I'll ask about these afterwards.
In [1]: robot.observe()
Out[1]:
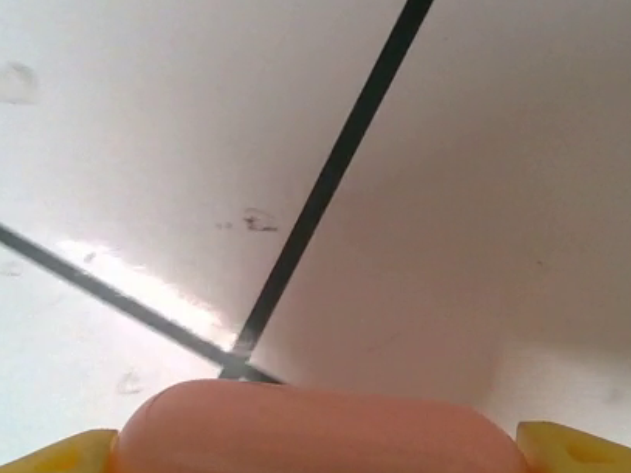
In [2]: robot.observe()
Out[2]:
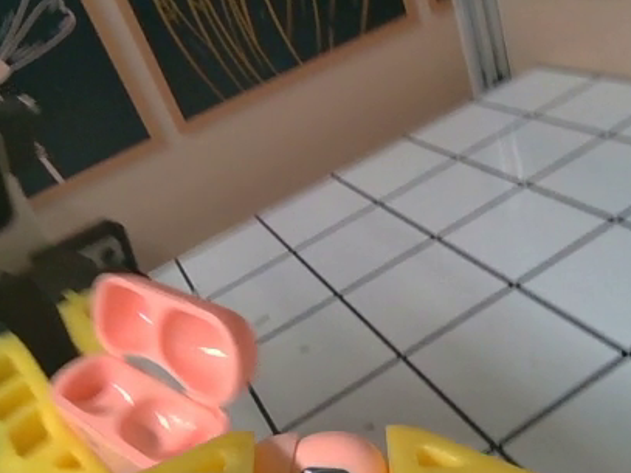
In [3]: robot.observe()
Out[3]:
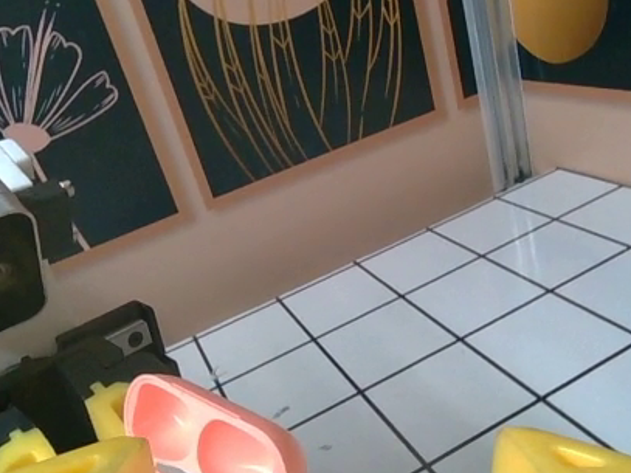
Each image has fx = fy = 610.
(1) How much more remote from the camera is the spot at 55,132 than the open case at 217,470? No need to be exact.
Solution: approximately 49cm
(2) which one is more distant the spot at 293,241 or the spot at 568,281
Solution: the spot at 293,241
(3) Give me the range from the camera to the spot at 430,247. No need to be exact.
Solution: approximately 70cm
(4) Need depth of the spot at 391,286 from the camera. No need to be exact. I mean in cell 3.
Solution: approximately 64cm
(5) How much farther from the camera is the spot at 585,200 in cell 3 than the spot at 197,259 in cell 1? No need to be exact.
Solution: 57cm
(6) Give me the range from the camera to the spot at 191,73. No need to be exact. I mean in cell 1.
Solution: approximately 11cm
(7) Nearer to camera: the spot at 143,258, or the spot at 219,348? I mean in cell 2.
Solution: the spot at 219,348
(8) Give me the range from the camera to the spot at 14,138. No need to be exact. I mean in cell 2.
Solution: approximately 18cm
